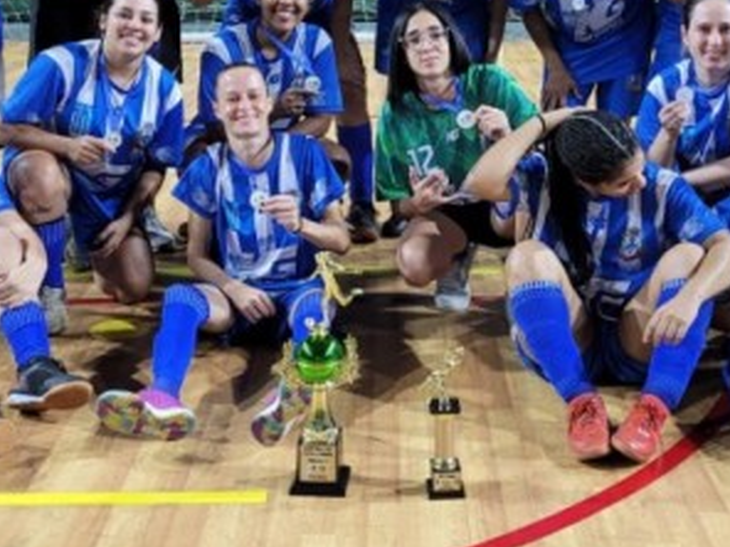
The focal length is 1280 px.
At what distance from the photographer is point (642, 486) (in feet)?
9.75

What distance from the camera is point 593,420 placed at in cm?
308

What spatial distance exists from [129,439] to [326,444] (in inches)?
25.0

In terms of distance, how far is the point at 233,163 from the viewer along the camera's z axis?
3.76m

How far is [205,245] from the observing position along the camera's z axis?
3.78 metres

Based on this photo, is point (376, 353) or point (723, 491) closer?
point (723, 491)

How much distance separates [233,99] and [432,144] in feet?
2.46

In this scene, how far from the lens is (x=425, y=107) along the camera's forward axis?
410 cm

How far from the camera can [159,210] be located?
18.4ft

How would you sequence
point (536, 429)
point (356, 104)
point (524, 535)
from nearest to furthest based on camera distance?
point (524, 535) < point (536, 429) < point (356, 104)

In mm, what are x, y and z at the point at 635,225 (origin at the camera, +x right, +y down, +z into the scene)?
(718, -127, 3357)

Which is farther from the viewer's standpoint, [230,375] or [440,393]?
[230,375]

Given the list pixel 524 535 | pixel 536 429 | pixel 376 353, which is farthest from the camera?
pixel 376 353

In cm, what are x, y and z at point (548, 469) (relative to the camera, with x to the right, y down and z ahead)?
(44, 47, 307)

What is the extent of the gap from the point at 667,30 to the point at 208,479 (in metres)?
2.52

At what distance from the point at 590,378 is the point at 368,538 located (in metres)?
0.97

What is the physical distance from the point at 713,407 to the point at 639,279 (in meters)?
0.40

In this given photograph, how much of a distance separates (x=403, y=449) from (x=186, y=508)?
59cm

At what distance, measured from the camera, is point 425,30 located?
3.93 meters

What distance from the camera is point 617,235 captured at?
338cm

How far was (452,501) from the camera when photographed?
9.57 ft

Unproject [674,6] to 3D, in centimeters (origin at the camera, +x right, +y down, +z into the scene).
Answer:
(112, -97, 451)

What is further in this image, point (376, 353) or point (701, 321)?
point (376, 353)
